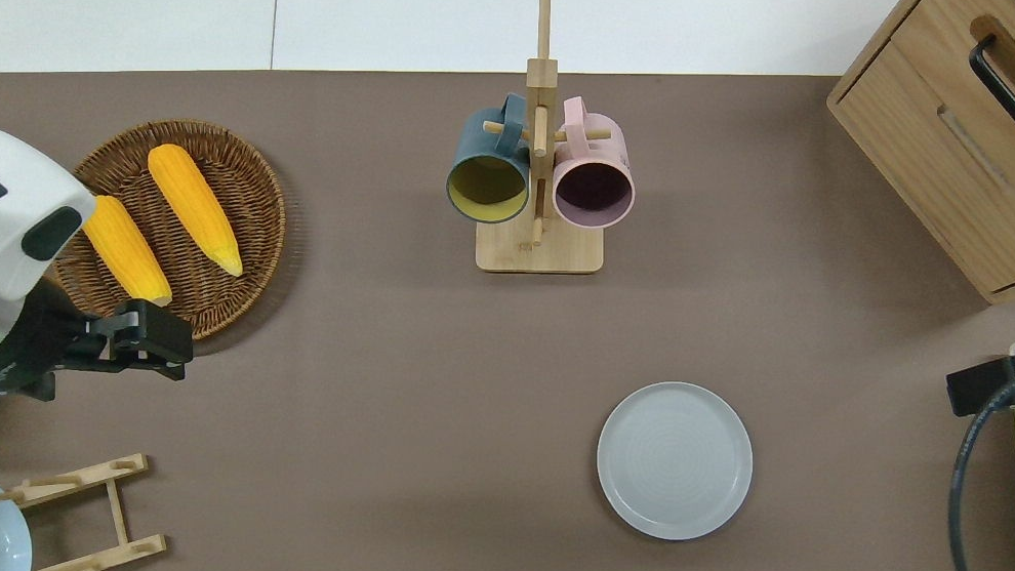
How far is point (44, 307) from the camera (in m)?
0.39
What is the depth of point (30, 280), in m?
0.35
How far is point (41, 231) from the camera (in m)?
0.35
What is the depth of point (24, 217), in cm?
34.3
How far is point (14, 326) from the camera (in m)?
0.37
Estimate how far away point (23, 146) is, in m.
0.36
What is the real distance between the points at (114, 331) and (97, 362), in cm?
3.0
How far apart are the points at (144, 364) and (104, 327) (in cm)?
4.9
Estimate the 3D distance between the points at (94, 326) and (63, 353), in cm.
3.0
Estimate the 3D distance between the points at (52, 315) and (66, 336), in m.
0.02
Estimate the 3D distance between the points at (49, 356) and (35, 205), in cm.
9.5
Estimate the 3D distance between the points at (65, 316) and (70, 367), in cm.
4.5
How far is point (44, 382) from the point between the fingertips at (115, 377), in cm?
4.3
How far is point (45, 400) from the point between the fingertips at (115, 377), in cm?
4.5
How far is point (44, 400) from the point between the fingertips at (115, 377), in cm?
4.5
